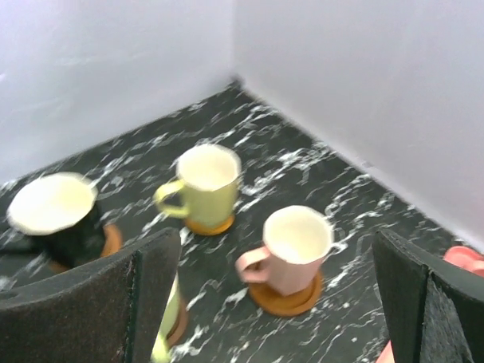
Q: Which side of the pink cup at column 288, row 259, left or right as the camera sees it, would you poke so that it slides closer to the yellow-green cup at column 208, row 165?
A: right
Q: If the pink cup at column 288, row 259 is dragged toward the yellow-green cup at column 208, row 165, which side of the pink cup at column 288, row 259 trails, right or left?
A: right
